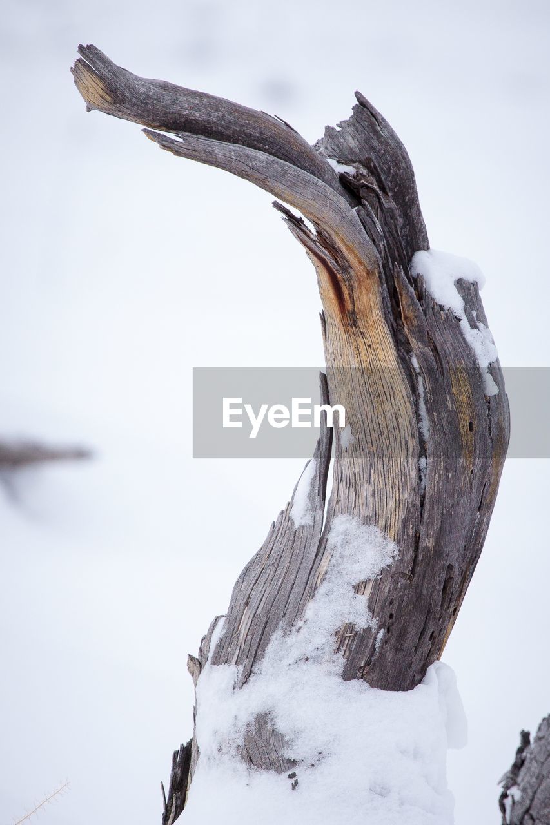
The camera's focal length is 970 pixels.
the curved branch at <193, 115> distance from lens: 93cm
camera depth of the driftwood at <362, 376>: 101cm
Euclidean the curved branch at <193, 115>–pixel <334, 553>: 46cm
depth of pixel <363, 384>: 101cm
depth reading for pixel <331, 207>: 95cm
pixel <334, 553> camera depth: 100cm
pixel <275, 695> range from camera: 97cm
